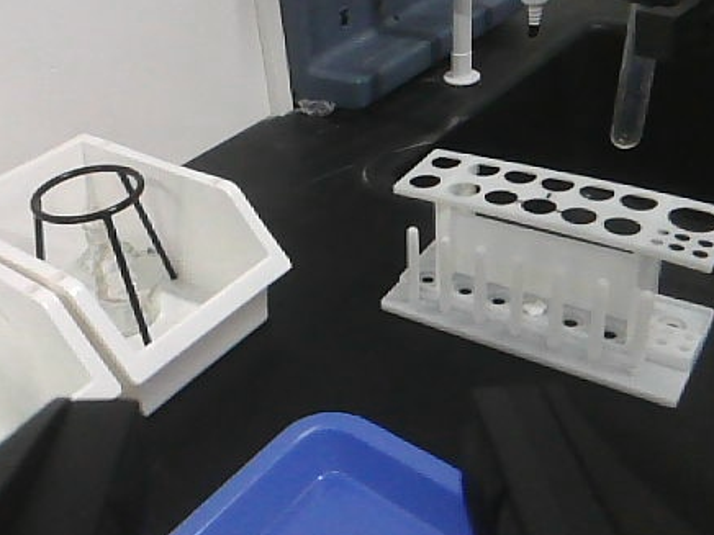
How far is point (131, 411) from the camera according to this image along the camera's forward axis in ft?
0.388

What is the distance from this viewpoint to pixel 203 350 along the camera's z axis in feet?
1.929

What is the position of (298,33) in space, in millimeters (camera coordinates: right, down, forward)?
(-66, -272, 928)

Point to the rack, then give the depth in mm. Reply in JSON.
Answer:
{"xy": [564, 231], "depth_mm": 551}

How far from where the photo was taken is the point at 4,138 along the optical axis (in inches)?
27.79

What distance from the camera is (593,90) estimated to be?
1148 mm

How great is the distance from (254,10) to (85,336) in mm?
515

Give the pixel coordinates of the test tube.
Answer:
(631,84)

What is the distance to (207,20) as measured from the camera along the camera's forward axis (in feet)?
2.792

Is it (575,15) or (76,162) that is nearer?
(76,162)

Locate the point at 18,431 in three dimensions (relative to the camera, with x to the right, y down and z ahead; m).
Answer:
(-0.045, 0.022, 0.107)

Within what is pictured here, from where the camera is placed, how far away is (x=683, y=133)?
3.399 feet

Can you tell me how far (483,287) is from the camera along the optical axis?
1.951ft

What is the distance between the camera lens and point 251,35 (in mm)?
910

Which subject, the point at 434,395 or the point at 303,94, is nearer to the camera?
the point at 434,395

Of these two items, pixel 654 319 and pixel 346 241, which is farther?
pixel 346 241

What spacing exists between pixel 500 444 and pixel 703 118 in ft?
3.411

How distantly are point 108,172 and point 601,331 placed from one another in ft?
1.294

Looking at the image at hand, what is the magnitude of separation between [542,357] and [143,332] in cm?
28.7
